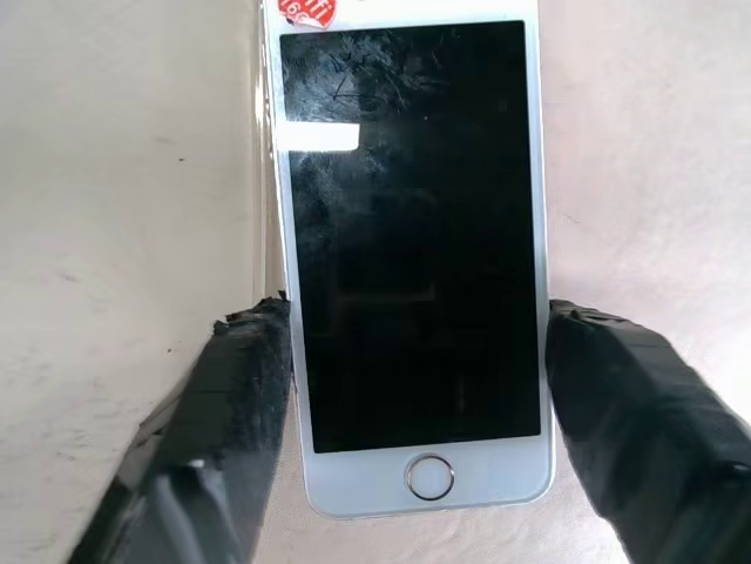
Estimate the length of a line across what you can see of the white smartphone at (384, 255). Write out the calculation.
True size: about 5.2 cm
Edge pixels: (284, 259), (545, 249)
Size in pixels = sqrt((545 - 284)^2 + (259 - 249)^2) = 261 px
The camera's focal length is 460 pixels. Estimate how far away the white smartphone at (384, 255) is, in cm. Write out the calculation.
Depth = focal length * true size / size in pixels = 460 * 5.2 / 261 = 9.2 cm
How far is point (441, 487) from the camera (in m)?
0.10
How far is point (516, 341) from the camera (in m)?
0.09
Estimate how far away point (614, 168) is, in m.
0.11
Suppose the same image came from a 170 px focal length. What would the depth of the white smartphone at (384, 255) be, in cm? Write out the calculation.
Depth = focal length * true size / size in pixels = 170 * 5.2 / 261 = 3.4 cm
